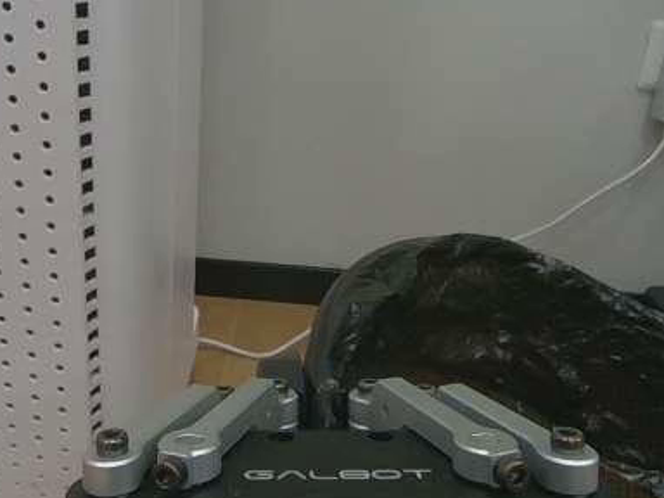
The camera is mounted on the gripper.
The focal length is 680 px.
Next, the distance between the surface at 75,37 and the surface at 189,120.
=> approximately 21.8 cm
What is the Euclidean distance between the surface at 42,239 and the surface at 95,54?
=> approximately 10.9 cm
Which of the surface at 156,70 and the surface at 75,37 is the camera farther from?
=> the surface at 156,70
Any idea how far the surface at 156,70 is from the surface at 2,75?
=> approximately 9.1 cm
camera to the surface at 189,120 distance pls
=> approximately 54.9 cm
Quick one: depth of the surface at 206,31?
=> approximately 83.8 cm
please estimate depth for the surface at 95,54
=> approximately 34.5 cm
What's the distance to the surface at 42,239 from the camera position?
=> approximately 37.3 cm
